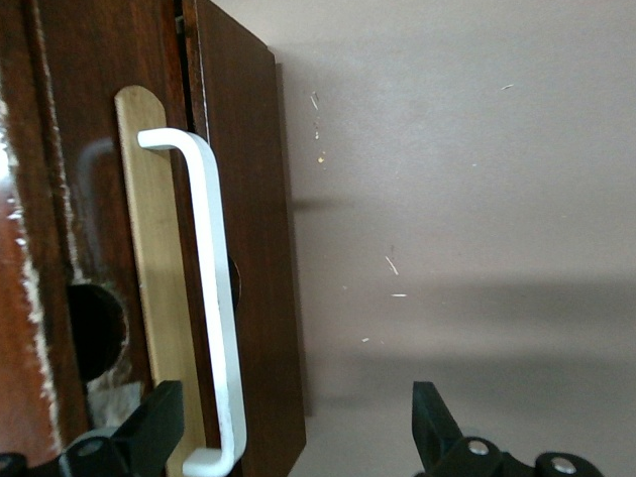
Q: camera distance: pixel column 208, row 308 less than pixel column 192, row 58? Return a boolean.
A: True
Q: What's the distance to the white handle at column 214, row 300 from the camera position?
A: 17.0 cm.
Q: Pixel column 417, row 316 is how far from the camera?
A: 30.2 cm.
